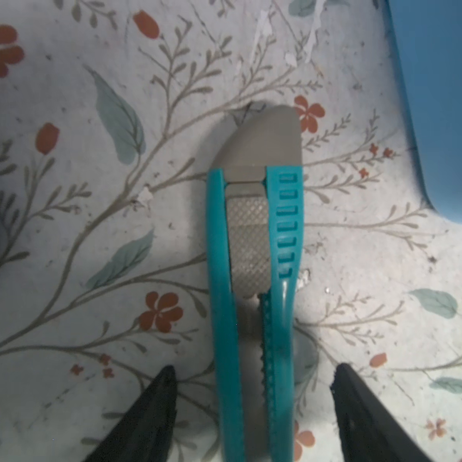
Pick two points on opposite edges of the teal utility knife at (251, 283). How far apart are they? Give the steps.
Real size ≈ 2.9 cm
Opposite edges: (209, 283), (296, 283)
Size in pixels = 296 - 209 = 87 px
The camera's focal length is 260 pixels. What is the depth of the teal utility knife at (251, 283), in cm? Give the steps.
Distance = focal length * real size / size in pixels = 260 * 2.9 / 87 = 8.7 cm
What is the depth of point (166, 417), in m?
0.083
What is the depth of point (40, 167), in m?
0.087
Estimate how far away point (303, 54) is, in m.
0.098
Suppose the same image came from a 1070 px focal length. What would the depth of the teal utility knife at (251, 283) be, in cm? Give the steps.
Distance = focal length * real size / size in pixels = 1070 * 2.9 / 87 = 35.7 cm
